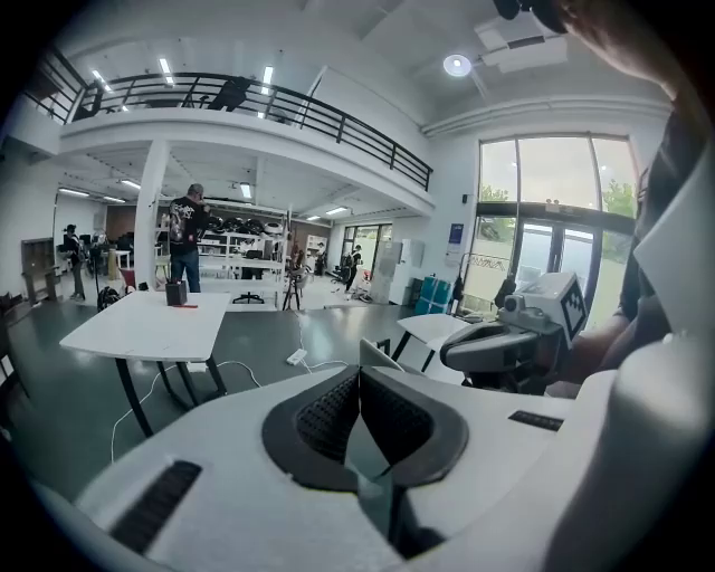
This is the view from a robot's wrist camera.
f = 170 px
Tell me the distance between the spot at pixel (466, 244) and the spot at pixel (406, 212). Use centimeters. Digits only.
200.1
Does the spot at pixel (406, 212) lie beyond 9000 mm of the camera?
No
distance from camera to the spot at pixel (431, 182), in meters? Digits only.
3.926
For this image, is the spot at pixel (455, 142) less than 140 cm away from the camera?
No
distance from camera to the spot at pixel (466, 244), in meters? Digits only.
3.294
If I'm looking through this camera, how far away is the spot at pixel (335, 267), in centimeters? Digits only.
637.4
